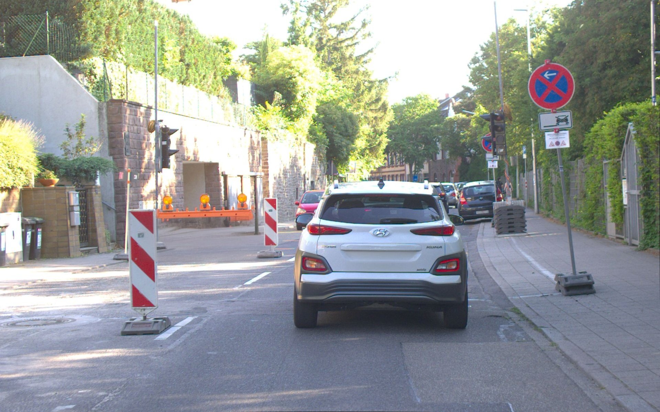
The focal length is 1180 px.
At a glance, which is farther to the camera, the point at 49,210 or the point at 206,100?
the point at 206,100

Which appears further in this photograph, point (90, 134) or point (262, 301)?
point (90, 134)

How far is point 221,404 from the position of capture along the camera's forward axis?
323 inches

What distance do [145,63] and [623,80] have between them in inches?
558

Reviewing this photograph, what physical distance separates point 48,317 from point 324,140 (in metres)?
50.7

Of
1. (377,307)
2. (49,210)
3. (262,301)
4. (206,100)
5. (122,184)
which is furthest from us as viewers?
(206,100)

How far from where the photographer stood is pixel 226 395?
8.57 meters

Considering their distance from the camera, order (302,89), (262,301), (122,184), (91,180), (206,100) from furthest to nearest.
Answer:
(302,89) → (206,100) → (122,184) → (91,180) → (262,301)

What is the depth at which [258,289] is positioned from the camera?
17.3m

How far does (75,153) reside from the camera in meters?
29.6

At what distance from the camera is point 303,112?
183ft

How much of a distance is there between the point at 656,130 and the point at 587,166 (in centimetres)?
1298

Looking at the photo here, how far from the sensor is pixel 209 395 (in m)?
8.54

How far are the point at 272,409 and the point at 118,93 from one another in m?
25.4

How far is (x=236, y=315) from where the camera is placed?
13682mm

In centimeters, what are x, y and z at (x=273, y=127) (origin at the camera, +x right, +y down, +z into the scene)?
(-237, -321, 5150)

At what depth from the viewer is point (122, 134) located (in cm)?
3065

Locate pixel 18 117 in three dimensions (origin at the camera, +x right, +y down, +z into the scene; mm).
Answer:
(-7731, -2088, 29441)

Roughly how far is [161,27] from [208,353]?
2776 centimetres

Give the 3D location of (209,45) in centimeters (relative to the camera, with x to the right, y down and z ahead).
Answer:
(-427, -561, 4251)

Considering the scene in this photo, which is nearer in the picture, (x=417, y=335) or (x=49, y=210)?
(x=417, y=335)

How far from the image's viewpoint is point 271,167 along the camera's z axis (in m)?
49.0

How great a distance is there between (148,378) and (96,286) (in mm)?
9446
